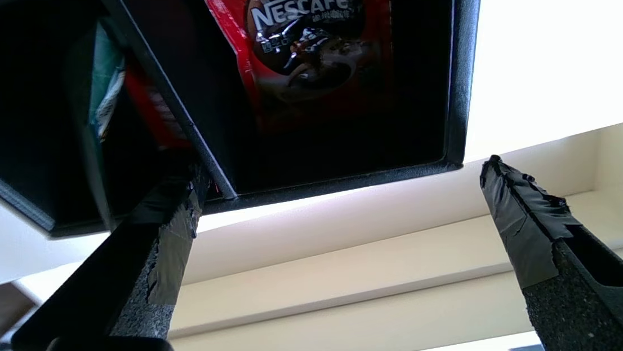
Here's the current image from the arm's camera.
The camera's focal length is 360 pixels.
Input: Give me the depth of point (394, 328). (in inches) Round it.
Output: It's roughly 12 in from the lens.
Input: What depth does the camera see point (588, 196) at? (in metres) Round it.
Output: It's about 0.33 m away.
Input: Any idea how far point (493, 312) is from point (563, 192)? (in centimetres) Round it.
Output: That's roughly 14 cm.
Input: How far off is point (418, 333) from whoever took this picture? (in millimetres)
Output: The camera is 293 mm from point (418, 333).
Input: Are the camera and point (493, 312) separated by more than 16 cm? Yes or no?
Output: yes
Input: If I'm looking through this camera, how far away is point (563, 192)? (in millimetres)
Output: About 333 mm.
